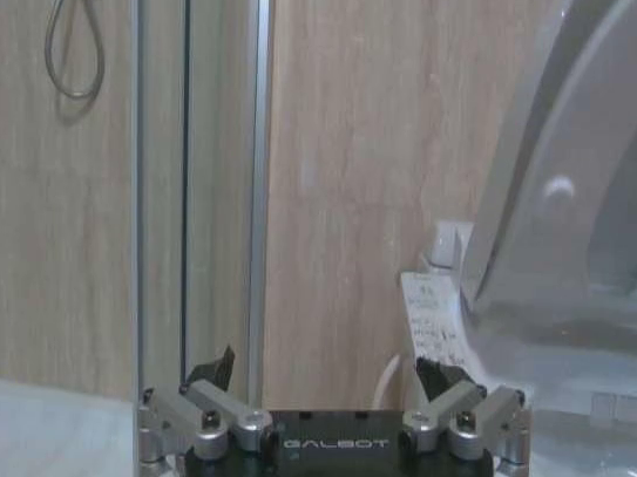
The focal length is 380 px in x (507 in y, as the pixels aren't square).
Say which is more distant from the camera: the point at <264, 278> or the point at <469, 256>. The point at <264, 278>.
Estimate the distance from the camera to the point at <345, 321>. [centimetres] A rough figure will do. 92 centimetres.
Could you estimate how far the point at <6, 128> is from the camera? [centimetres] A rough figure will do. 91 centimetres.
